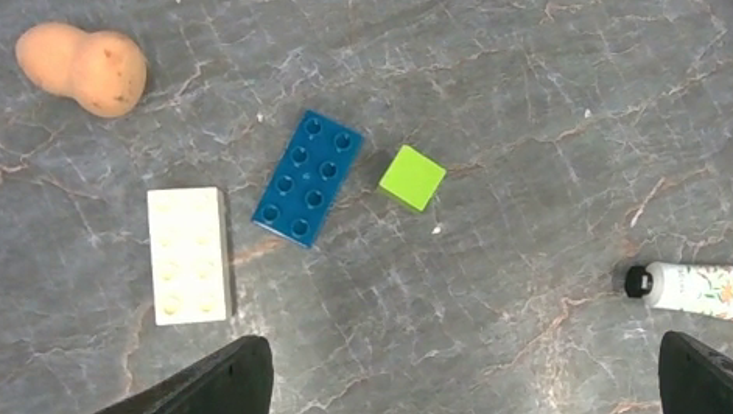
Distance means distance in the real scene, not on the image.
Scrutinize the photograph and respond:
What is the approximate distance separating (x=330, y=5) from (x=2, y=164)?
17.7cm

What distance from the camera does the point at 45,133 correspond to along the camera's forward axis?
0.356 m

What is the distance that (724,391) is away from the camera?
101 millimetres

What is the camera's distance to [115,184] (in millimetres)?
354

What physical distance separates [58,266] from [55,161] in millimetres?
51

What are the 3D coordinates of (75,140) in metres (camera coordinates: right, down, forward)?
(-0.140, -0.031, 0.356)

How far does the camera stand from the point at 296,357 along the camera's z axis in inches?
13.62

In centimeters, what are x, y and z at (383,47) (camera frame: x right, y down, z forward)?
(1.0, -8.3, 36.4)

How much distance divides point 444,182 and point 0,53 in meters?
0.223

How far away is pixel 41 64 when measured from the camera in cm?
33.1

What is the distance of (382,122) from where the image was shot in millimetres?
360

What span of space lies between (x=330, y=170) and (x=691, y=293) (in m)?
0.199

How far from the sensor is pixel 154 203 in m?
0.335

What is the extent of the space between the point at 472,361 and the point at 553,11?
19.7 cm

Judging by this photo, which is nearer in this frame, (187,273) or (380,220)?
(187,273)

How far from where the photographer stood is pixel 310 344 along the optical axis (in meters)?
0.347

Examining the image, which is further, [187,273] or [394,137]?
[394,137]

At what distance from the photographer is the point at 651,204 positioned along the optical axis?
1.174ft

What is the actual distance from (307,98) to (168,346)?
14.2 centimetres

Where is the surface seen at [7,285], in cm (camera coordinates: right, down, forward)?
(-17.0, 3.9, 34.8)
